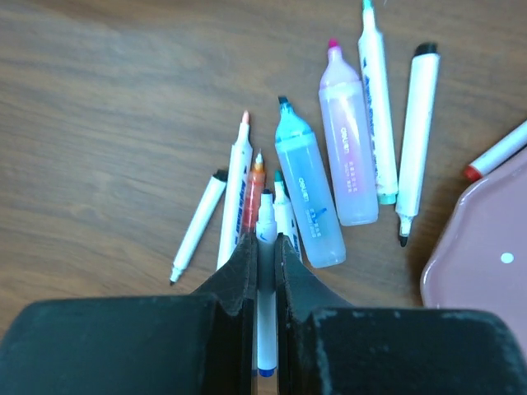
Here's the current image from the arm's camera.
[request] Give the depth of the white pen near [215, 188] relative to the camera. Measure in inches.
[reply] 7.9 inches
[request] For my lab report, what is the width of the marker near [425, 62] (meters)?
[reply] 0.012 meters
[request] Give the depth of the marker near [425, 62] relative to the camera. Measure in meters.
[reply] 0.167 meters
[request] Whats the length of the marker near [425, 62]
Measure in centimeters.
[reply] 11.1 centimeters
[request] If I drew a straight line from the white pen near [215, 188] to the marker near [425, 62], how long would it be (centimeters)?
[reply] 13.6 centimeters
